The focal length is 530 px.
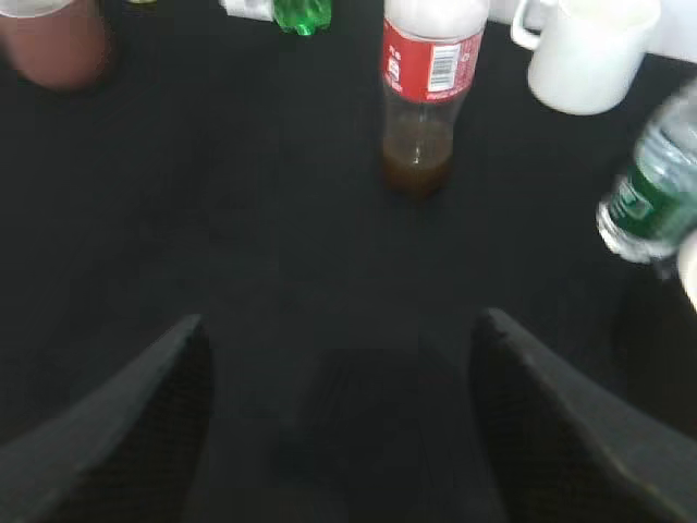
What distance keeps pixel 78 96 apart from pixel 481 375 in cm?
50.0

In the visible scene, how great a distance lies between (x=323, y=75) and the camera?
1.614 ft

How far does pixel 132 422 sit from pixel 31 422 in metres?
0.32

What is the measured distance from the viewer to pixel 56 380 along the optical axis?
1.144 feet

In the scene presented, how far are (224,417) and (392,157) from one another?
0.688ft

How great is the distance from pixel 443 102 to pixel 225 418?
0.792 feet

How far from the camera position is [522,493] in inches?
3.60

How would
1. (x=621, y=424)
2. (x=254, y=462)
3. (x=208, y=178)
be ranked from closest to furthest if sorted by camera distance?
1. (x=621, y=424)
2. (x=254, y=462)
3. (x=208, y=178)

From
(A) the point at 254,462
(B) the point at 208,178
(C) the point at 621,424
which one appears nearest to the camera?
(C) the point at 621,424

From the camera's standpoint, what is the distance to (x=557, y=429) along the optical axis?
0.08m

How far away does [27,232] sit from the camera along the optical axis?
41.5 cm

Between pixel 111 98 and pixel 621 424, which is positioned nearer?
pixel 621 424

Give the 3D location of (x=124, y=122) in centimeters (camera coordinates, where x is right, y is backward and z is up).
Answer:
(-19.9, -47.3, 10.5)

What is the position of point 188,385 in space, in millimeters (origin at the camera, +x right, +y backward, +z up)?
(-30, -99, -26)

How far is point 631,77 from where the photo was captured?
17.44 inches

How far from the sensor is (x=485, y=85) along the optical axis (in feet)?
1.56

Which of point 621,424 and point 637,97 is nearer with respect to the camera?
point 621,424

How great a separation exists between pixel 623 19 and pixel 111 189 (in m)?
0.42

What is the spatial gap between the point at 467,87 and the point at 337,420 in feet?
0.74

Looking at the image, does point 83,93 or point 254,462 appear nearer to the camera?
point 254,462

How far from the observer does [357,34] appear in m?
0.52

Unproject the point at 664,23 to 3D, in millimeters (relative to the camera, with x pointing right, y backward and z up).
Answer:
(279, -478, 194)

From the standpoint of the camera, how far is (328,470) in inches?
12.22
